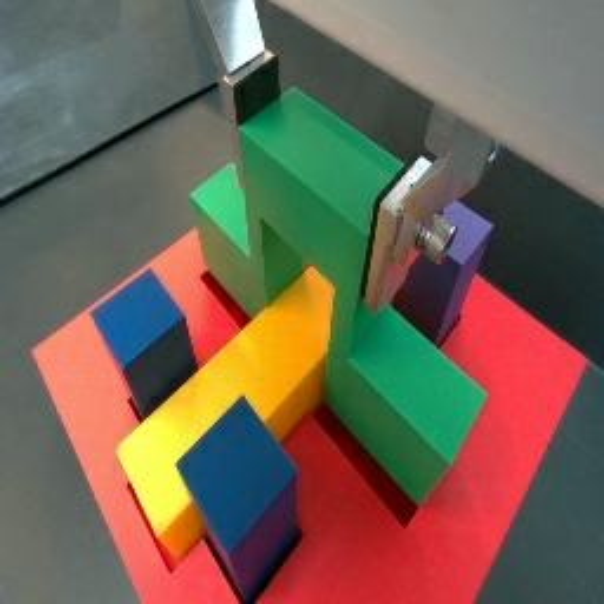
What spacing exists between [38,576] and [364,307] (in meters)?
0.215

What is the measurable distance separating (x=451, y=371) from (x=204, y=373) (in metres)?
0.110

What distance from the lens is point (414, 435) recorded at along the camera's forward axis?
143mm

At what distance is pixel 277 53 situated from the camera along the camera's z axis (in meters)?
0.421

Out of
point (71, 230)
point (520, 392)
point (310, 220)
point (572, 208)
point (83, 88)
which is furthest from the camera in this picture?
point (83, 88)

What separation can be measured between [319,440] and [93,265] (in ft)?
0.811

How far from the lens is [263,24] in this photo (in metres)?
0.424

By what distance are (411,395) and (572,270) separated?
0.642 ft

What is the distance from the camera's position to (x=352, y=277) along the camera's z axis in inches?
4.98

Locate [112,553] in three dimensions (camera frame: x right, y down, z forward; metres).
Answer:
(-0.106, 0.109, 0.211)

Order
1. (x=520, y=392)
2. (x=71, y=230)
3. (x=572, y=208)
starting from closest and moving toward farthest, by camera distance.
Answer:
(x=520, y=392), (x=572, y=208), (x=71, y=230)

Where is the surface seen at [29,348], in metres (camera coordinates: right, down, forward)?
(-0.205, 0.027, 0.281)

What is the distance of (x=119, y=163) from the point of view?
398 millimetres

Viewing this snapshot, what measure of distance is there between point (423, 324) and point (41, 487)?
24.5 cm

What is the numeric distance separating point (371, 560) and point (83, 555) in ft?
0.542

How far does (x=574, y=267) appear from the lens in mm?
260

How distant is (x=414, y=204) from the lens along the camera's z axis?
0.331 feet

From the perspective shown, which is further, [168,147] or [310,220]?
[168,147]

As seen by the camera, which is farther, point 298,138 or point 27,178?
point 27,178

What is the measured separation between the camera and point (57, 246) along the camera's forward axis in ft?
1.102

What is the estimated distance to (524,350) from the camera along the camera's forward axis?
0.212m

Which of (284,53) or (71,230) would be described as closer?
(71,230)

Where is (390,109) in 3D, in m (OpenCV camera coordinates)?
(0.087, -0.131, 0.335)
